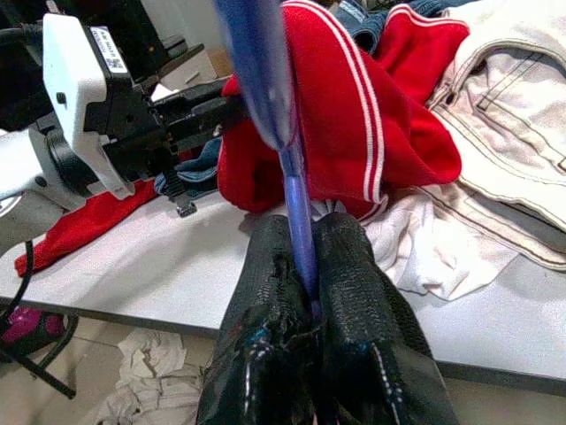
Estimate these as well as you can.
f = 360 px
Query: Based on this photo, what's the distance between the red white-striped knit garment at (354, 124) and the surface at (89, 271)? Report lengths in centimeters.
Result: about 36cm
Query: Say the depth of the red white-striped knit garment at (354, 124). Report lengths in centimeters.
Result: about 19cm
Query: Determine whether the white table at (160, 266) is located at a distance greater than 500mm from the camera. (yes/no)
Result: no
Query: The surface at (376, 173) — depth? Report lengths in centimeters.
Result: about 20cm
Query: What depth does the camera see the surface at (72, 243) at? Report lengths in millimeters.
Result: about 455mm
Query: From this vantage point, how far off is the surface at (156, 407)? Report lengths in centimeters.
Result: about 101cm
